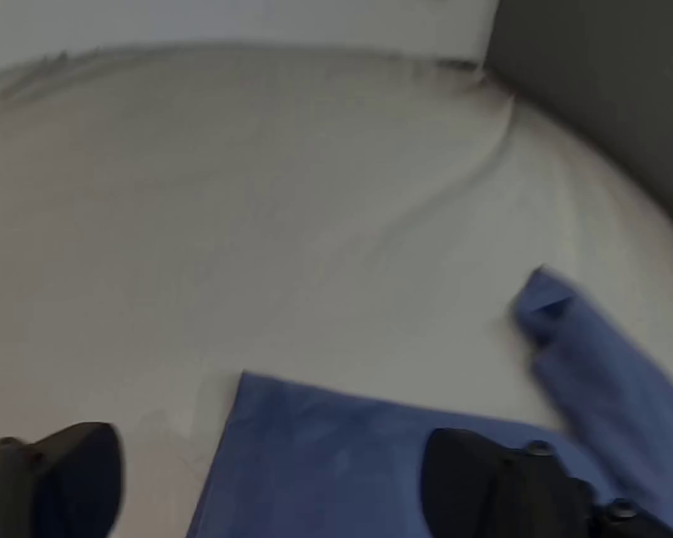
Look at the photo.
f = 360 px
[request] distance camera the blue short-sleeved shirt at (326, 530)
Roughly is fine.
[reply] 14cm
[request] Give me the range from the camera to point (317, 127). Roughly is fine.
[reply] 43cm
[request] Report the depth value at point (43, 45). Roughly is fine.
[reply] 58cm
[request] Can you tell how far point (356, 192) is from the camera? Roughly is fine.
[reply] 34cm
